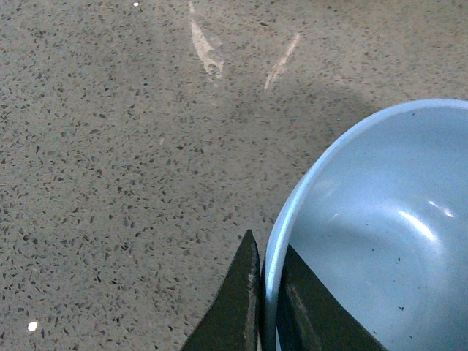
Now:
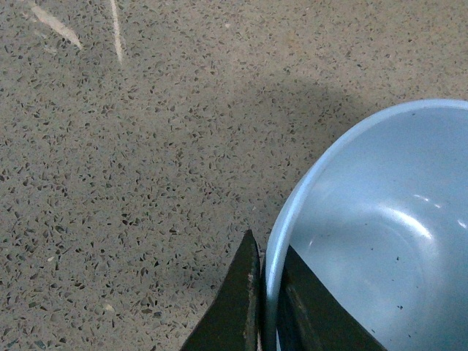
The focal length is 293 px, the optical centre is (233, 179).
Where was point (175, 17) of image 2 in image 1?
[401, 80]
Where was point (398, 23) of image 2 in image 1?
out of view
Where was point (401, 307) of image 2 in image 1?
moved
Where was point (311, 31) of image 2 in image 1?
out of view
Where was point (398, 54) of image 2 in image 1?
out of view
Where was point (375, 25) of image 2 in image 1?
out of view
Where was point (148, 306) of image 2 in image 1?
out of view
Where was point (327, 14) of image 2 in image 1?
out of view
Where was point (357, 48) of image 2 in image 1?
out of view
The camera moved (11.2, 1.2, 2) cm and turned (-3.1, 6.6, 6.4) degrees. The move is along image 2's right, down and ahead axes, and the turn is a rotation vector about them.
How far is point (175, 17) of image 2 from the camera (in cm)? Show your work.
Match in image 1: (401, 80)
Lens distortion: small
With the camera's turn undone = (401, 80) rotated by (3.1, -6.6, -6.4) degrees = (350, 52)
Shift in x = 350 - 175 = 175 px
Pixels from centre = 350 - 233 = 117 px
Depth = (focal length * move right - pixels from centre * move ahead) / shift = (293 * 11.2 - 117 * 2) / 175 = (3281.6 - 234) / 175 = 3047.6 / 175 = 17.4 cm
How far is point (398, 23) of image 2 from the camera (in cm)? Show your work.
Match in image 1: out of view, so can't triangulate
Depth ~ 20.8 cm
